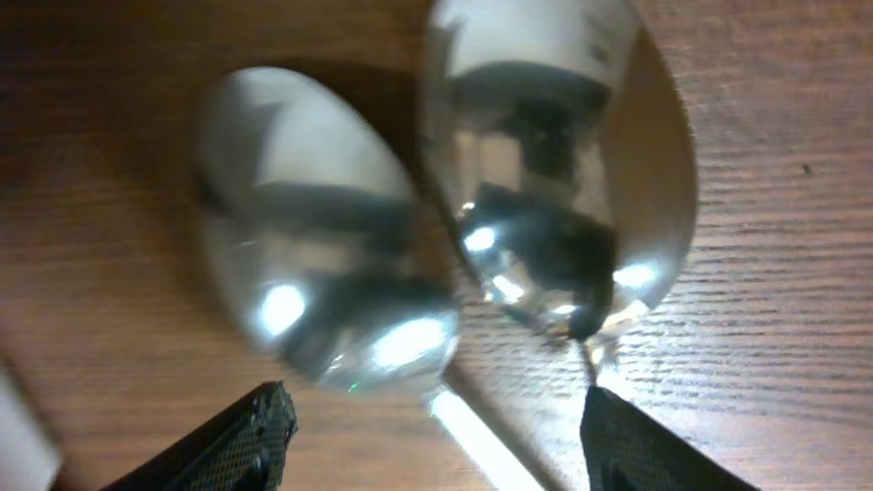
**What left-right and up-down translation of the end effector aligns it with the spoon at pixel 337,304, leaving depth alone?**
Move the gripper 1.7 centimeters left and 2.8 centimeters up.

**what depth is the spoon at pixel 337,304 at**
I'd say 8.0 centimeters.

